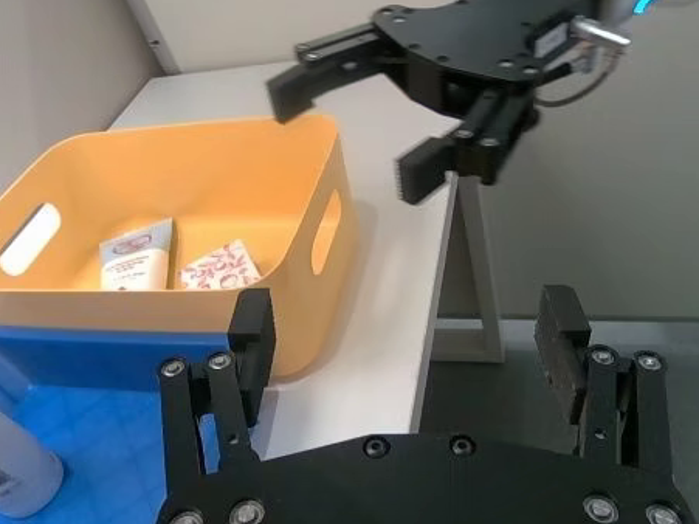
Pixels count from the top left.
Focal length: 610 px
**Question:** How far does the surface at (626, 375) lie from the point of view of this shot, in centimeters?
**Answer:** ~14.9 centimetres

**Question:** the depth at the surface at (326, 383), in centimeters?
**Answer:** ~47.4 centimetres

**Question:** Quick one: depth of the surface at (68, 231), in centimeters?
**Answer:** ~59.3 centimetres

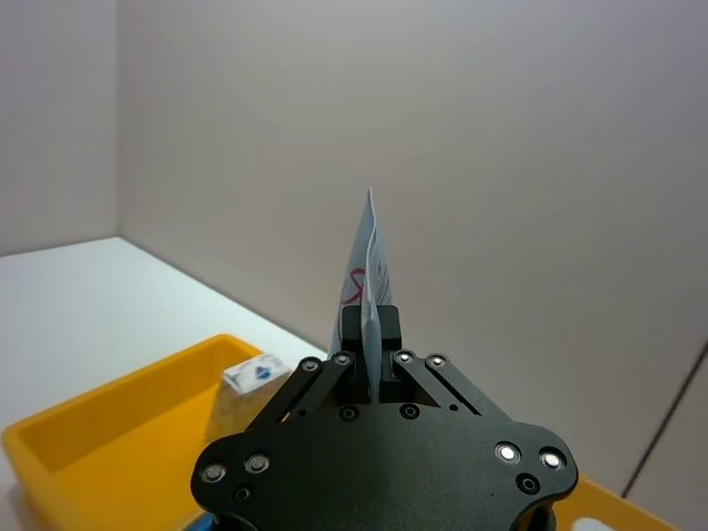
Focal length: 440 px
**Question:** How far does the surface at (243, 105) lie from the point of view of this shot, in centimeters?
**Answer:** ~58.5 centimetres

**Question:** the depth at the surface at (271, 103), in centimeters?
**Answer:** ~55.7 centimetres

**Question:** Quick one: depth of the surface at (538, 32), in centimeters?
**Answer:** ~37.5 centimetres

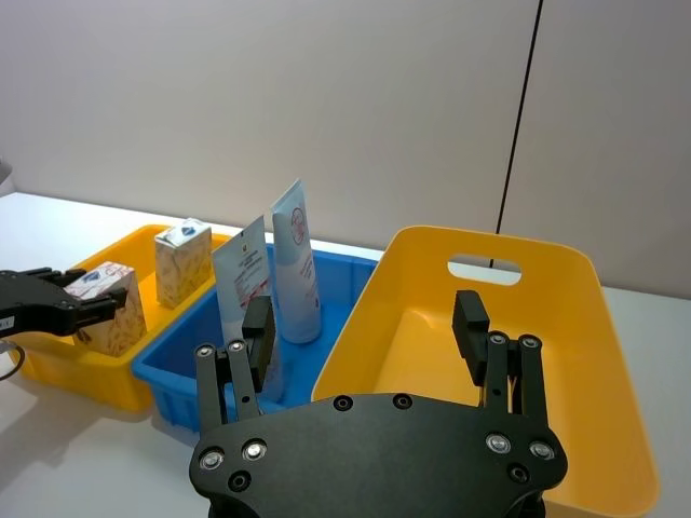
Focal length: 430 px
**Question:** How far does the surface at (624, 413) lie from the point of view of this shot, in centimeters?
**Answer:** ~25.6 centimetres

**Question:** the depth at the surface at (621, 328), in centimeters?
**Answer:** ~47.3 centimetres

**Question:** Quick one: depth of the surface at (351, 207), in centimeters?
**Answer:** ~61.0 centimetres

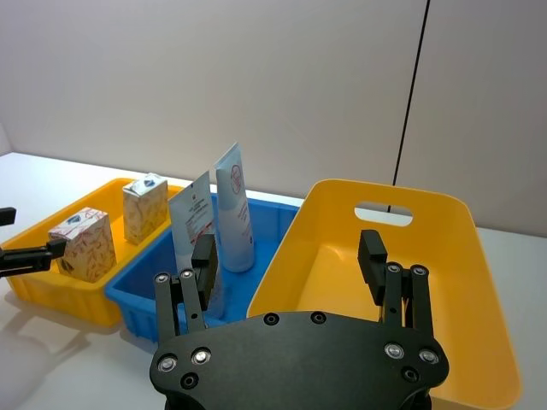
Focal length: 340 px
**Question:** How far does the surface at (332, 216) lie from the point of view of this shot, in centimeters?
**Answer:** ~47.1 centimetres

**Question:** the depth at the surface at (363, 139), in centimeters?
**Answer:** ~53.2 centimetres

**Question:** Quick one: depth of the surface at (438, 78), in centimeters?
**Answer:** ~45.2 centimetres

